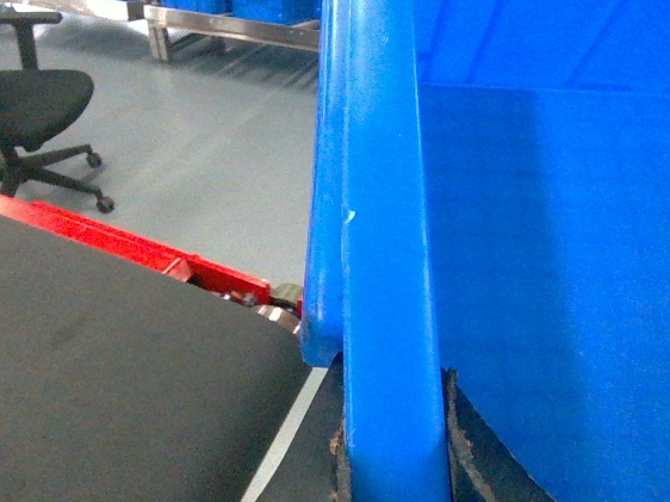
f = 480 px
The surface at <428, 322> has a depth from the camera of 0.080 m.
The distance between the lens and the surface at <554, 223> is 0.272 m.
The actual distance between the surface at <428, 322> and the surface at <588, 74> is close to 0.284 m.
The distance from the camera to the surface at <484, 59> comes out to 0.284 m.
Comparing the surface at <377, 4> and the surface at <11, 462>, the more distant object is the surface at <11, 462>.
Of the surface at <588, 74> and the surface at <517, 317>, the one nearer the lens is the surface at <517, 317>.
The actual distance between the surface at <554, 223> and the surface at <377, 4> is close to 0.197 m.
